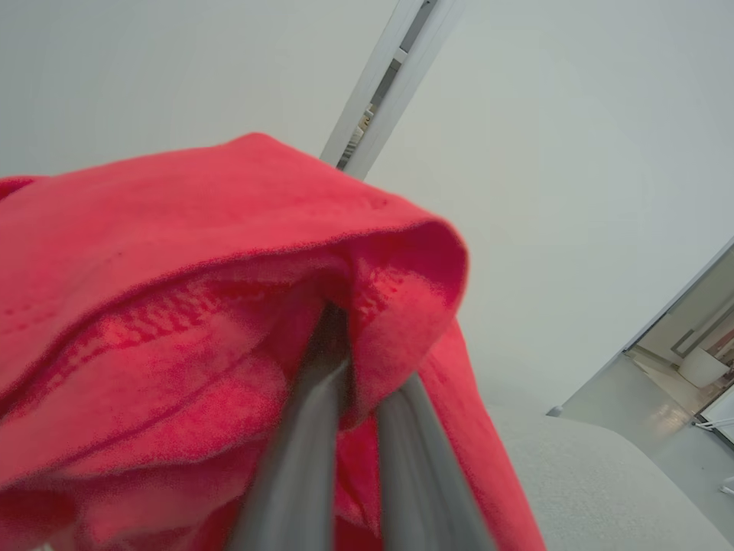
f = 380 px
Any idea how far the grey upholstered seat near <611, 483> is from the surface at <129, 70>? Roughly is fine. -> Roughly 0.96 metres.
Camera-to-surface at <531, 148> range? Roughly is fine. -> Roughly 0.70 metres.
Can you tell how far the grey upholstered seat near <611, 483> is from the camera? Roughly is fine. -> Roughly 0.63 metres.
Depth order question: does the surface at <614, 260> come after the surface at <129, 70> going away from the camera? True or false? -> True.
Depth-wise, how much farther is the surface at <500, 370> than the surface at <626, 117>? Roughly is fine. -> Roughly 0.33 metres.
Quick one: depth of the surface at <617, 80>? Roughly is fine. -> Roughly 0.67 metres.
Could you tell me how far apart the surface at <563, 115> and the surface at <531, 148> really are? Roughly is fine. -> Roughly 0.07 metres.
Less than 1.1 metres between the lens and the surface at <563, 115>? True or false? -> True.
